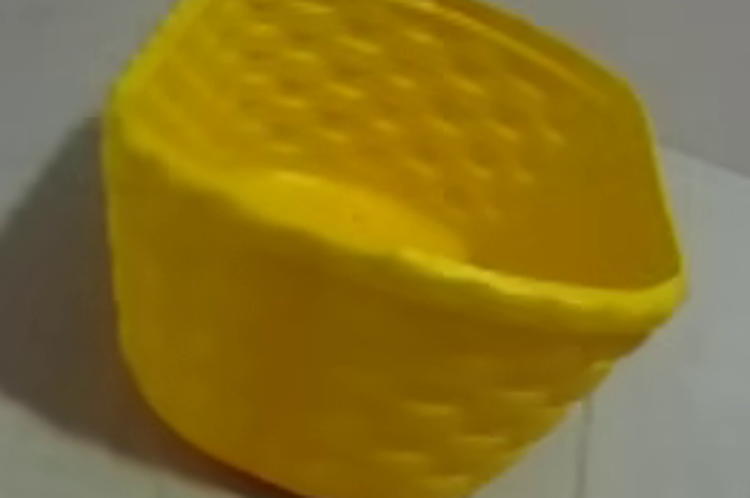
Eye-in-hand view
[request] How far does the camera sit from the basket?
[A] 6.0 inches
[B] 13.5 inches
[C] 20.2 inches
[D] 9.0 inches
[reply] C
[request] Is the width of the basket above 2.8 inches?
[A] No
[B] Yes
[reply] B
